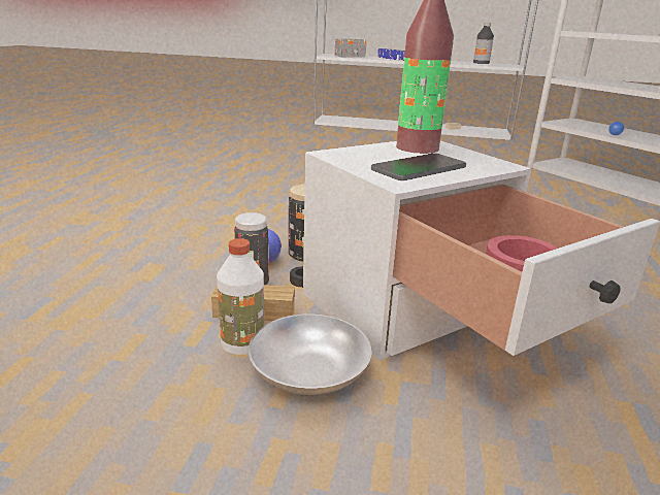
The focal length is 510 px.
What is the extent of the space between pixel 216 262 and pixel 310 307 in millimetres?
262

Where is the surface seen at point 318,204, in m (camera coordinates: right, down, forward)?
(-0.020, -0.071, 0.845)

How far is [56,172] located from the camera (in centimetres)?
156.6

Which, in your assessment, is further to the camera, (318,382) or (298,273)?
(298,273)

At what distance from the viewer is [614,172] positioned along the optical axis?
175.5 cm

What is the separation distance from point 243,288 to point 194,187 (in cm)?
83.8

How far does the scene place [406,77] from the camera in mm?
839

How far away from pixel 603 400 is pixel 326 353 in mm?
400

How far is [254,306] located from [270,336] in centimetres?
6.0

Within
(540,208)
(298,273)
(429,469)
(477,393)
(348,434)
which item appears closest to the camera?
(429,469)

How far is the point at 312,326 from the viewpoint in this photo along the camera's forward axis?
81.3 cm

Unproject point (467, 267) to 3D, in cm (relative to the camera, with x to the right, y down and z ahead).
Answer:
(16.4, 2.4, 60.7)

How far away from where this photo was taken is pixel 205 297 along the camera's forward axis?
931 mm

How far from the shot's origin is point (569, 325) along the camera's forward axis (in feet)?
2.03

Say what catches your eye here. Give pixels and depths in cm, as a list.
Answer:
- bottle (239, 298): 74.1 cm
- bowl (309, 354): 78.3 cm
- phone (418, 166): 76.6 cm

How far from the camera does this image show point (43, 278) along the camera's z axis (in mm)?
970

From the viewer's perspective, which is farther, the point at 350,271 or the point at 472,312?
the point at 350,271

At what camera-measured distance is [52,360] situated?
2.469ft
